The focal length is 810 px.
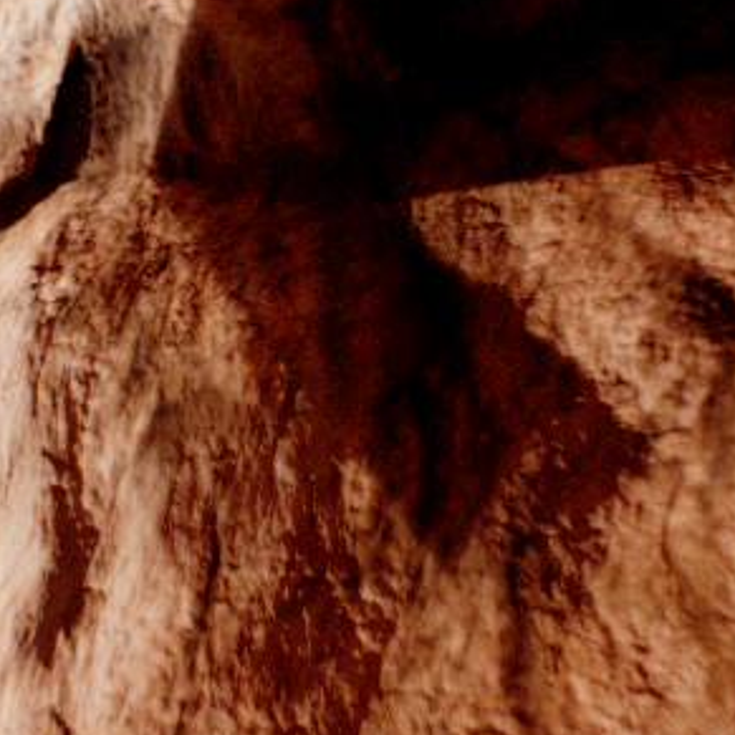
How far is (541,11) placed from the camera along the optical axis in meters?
3.34

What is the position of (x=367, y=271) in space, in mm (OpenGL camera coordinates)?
(-1, 356, -2879)

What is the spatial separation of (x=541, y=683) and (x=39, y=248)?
8.44 ft

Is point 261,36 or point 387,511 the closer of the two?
point 387,511

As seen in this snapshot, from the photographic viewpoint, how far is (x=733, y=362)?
2.30m

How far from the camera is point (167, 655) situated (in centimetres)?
247

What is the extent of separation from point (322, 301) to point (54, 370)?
41.6 inches

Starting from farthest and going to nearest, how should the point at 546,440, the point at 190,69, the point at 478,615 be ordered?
the point at 190,69 > the point at 546,440 > the point at 478,615

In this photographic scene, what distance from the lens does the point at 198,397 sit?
270 centimetres

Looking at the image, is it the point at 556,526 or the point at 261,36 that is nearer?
the point at 556,526

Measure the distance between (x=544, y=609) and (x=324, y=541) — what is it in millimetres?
660

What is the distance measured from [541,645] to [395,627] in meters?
0.40

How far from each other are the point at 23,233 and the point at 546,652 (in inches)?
109

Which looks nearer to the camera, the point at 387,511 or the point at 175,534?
the point at 387,511

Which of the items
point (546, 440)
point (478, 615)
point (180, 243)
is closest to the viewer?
point (478, 615)

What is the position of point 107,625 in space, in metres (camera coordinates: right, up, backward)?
(-0.81, -0.79, -2.62)

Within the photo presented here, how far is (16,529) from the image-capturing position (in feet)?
9.76

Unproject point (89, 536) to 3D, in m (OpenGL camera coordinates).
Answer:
(-0.94, -0.55, -2.79)

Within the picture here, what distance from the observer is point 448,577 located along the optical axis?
231cm

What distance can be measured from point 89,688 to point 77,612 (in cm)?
25

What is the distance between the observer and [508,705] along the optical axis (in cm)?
206

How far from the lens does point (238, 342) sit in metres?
2.68

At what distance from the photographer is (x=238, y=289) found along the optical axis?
280cm
